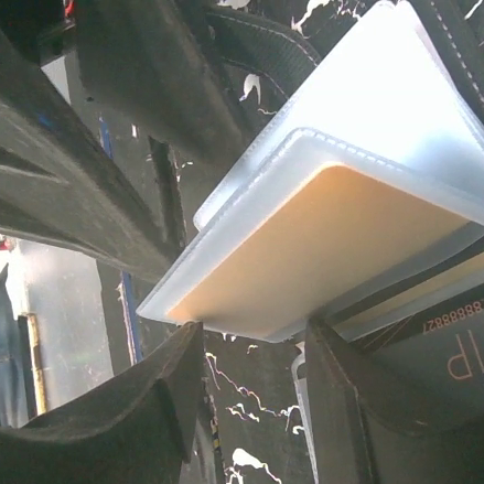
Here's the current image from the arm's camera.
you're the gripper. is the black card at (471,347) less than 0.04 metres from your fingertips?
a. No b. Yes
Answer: a.
